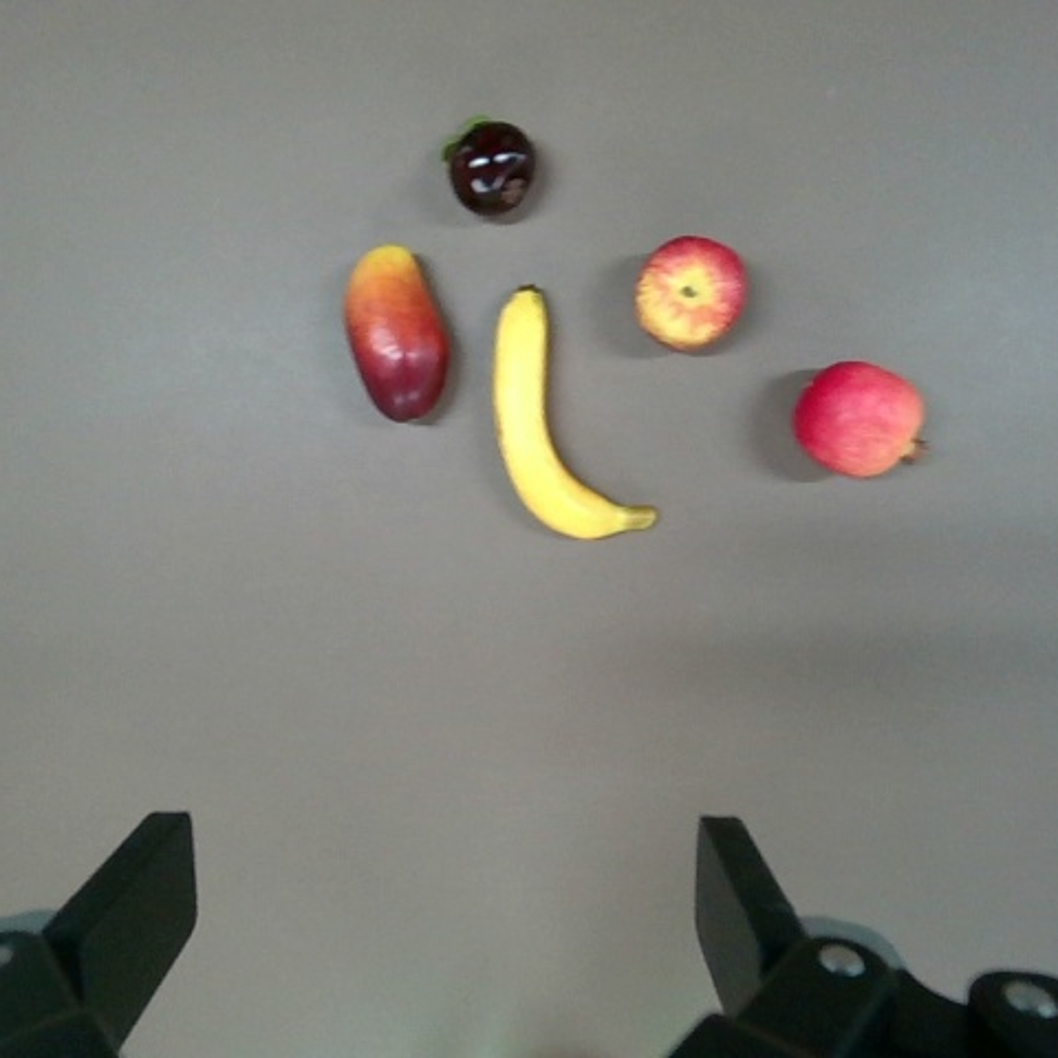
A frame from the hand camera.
Does a band rising from the image's bottom edge touch the banana before it touches the apple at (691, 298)?
Answer:
yes
A caption banner slides in from one edge of the photo. From which edge, top or bottom, must it come to cover the banana before the apple?
Answer:
bottom
Measuring x from the photo's centre, increasing to the right, is the apple's horizontal error negative or positive?
Answer:
positive
